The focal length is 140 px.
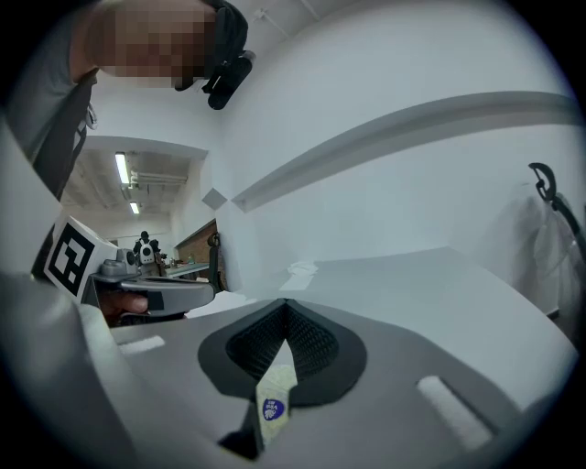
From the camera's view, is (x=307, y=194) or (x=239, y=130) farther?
(x=239, y=130)

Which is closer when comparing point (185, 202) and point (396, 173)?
point (396, 173)

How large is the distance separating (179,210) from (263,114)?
388.8cm

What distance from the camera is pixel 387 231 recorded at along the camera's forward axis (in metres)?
0.721

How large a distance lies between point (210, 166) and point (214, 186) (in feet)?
0.898

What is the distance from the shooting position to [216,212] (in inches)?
63.40

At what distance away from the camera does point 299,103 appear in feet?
2.627

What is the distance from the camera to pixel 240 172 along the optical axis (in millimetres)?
1280

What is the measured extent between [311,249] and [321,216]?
0.877 ft

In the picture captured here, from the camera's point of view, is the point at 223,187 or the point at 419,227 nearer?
the point at 419,227

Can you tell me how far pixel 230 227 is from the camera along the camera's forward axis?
140.0cm

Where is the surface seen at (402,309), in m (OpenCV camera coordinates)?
(0.282, 0.197, 0.267)

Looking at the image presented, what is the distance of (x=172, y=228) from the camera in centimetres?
436.5

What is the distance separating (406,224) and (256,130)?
4.553 ft

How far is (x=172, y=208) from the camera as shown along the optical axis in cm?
415.8

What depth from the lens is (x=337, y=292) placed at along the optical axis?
1.520 ft

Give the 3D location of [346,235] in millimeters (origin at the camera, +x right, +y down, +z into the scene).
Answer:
(370, 31, 881)

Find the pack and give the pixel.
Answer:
(274, 389)
